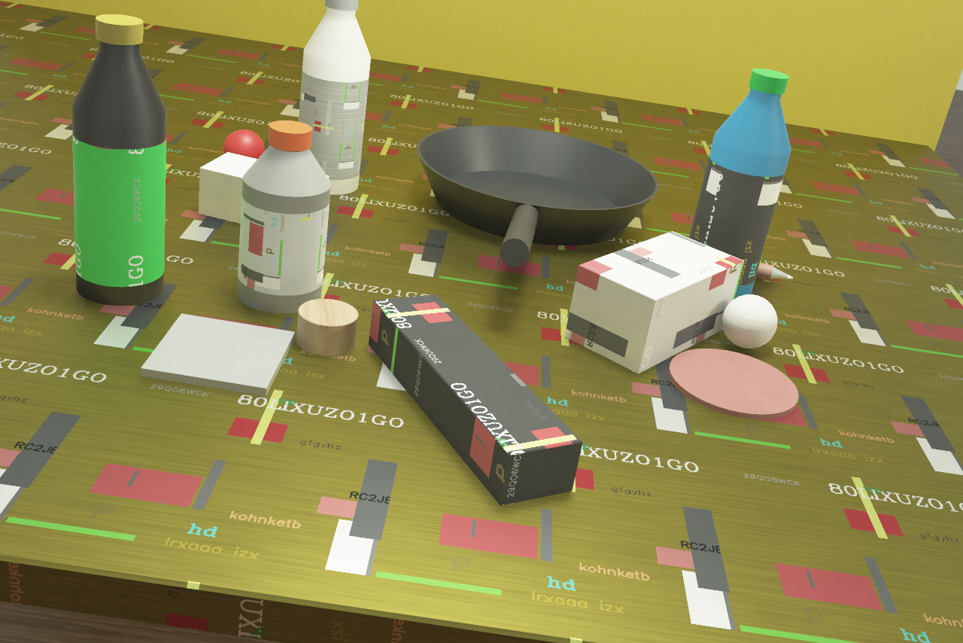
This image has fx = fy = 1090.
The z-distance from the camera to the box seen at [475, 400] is 66.3 centimetres.
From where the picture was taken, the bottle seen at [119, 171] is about 73.8 centimetres away.
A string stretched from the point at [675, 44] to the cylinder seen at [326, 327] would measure 93.3 centimetres.
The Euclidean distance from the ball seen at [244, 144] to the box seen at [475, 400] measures 48.7 centimetres.
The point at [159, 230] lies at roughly 78.0 centimetres from the camera.
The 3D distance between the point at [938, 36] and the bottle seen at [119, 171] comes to 118.3 centimetres.
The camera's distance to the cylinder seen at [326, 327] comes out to 74.9 centimetres.
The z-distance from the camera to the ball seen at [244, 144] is 103.9 centimetres.
